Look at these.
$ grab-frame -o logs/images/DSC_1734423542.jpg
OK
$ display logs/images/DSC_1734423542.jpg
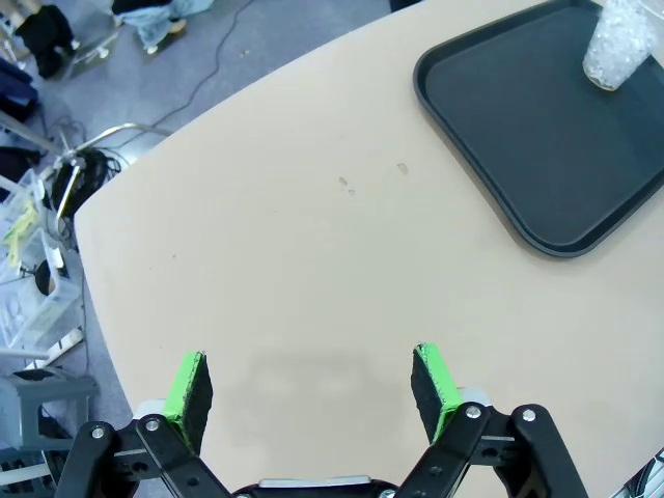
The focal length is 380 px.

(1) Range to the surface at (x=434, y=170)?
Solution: The depth is 33.5 cm.
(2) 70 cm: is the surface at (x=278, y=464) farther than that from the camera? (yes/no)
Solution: No.
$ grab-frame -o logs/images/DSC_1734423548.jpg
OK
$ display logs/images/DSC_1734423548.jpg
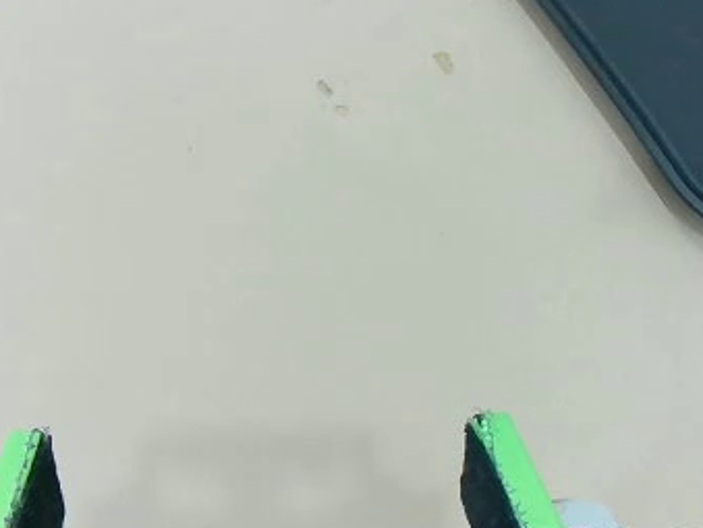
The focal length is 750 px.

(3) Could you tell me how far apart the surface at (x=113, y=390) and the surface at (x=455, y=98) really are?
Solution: Roughly 20.7 cm.
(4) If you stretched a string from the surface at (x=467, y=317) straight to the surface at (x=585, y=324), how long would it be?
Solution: Roughly 5.2 cm in a straight line.
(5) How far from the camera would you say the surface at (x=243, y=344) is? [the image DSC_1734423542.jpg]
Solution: Its depth is about 33.2 cm.
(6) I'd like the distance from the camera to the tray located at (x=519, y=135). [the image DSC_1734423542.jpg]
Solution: Roughly 32.3 cm from the viewpoint.
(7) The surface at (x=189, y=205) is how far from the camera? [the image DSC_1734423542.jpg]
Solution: About 37.3 cm from the camera.
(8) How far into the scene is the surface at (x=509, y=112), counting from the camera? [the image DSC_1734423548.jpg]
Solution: Estimated at 33.3 cm.
